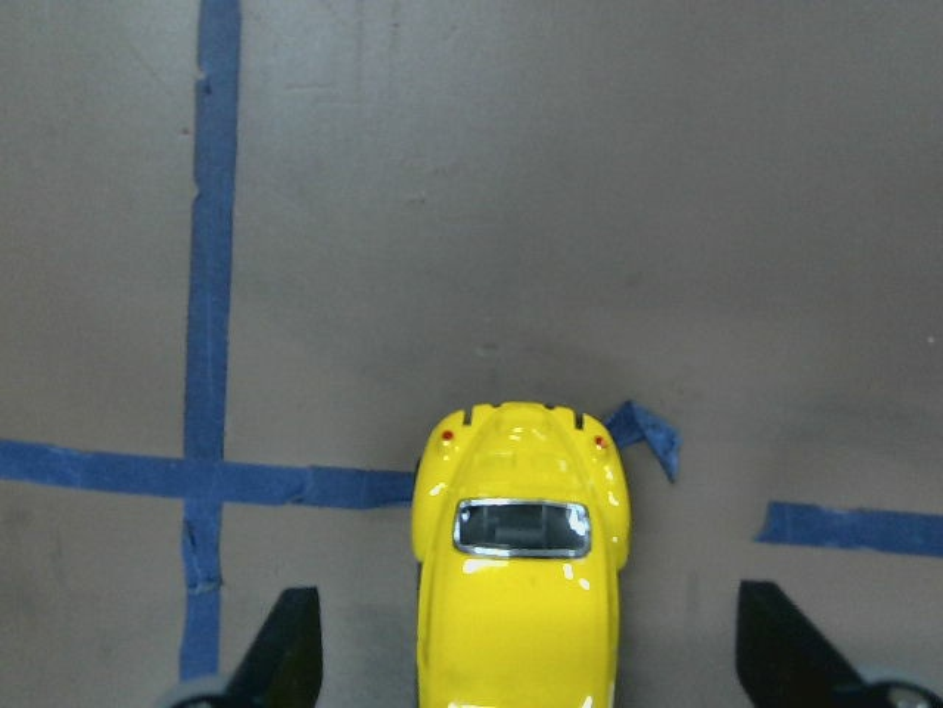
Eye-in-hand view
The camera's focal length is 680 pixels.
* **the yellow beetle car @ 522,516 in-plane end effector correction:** Left: 0.1 inches, up: 1.2 inches
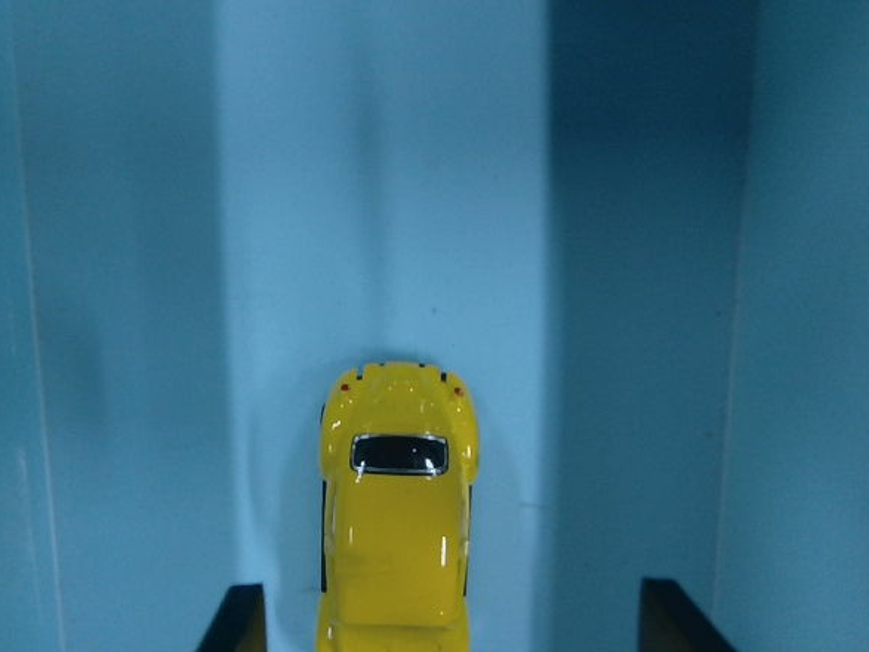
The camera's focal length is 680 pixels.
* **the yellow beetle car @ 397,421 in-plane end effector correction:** Left: 0.5 inches, up: 1.4 inches
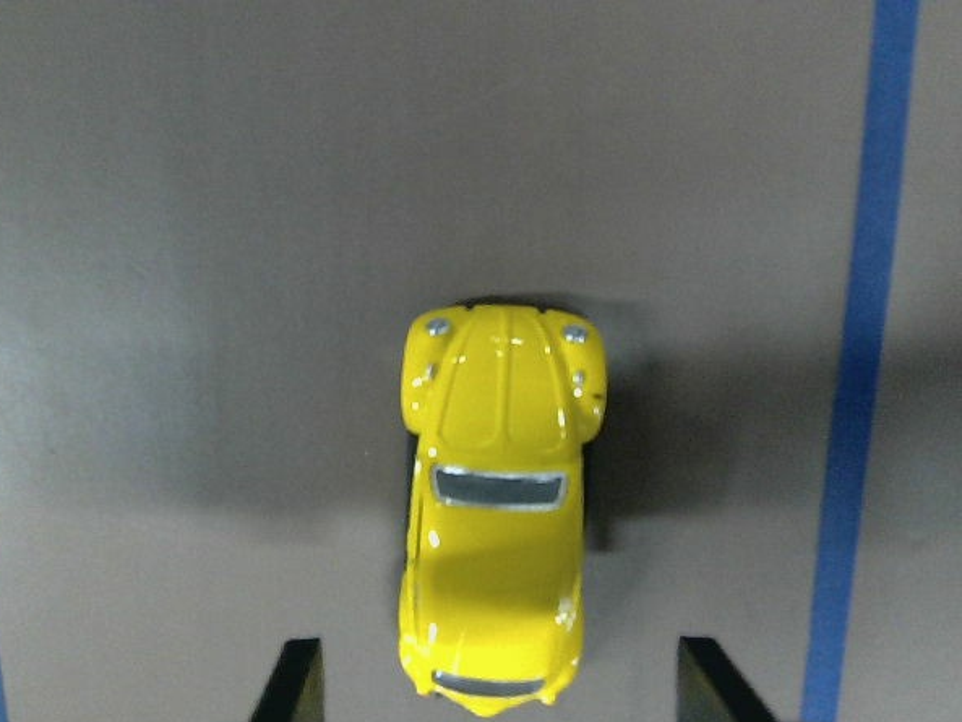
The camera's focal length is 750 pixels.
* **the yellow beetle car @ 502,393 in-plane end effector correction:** Left: 0.0 inches, up: 2.2 inches
